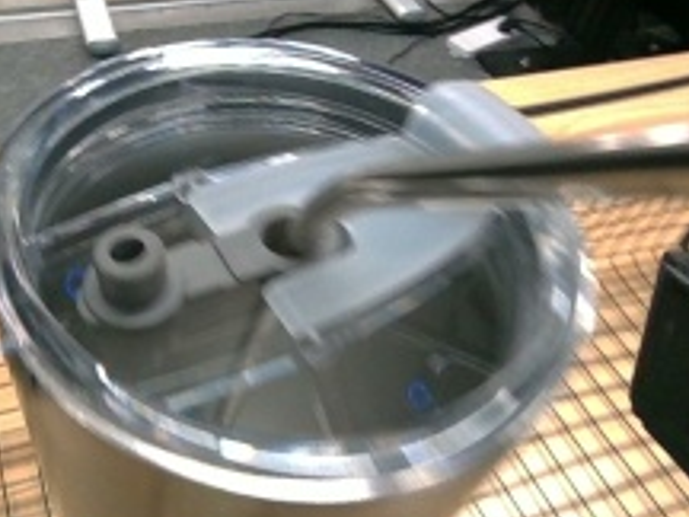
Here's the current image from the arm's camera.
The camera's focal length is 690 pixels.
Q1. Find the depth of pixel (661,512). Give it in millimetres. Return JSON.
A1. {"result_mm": 263}

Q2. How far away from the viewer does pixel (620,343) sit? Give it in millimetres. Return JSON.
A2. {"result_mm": 315}

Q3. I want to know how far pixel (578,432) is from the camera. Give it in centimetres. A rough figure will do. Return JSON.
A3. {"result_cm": 28}

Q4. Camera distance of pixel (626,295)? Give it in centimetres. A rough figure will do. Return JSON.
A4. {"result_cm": 34}

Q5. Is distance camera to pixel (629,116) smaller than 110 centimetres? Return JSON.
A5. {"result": true}

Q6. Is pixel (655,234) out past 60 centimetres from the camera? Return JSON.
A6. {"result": false}

